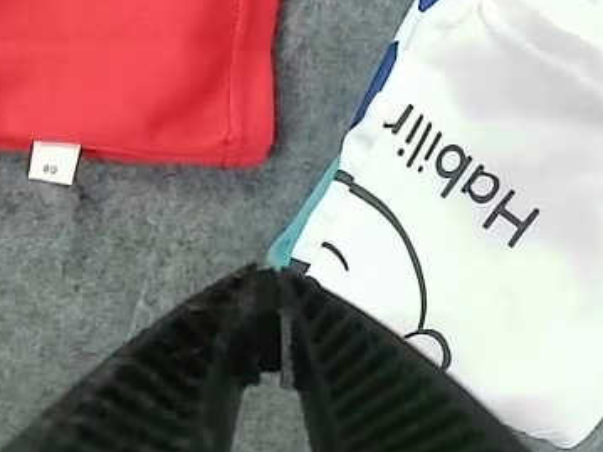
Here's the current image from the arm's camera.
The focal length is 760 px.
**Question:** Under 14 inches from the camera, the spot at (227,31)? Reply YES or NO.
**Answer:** YES

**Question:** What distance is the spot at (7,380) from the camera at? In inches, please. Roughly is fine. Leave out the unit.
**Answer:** 11

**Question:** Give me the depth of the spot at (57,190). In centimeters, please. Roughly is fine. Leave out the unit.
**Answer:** 28

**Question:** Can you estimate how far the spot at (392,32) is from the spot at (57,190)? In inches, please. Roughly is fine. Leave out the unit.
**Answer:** 6

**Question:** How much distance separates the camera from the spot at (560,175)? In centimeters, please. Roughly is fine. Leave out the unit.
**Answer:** 29

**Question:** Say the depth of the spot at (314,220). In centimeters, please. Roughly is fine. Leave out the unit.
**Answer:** 29

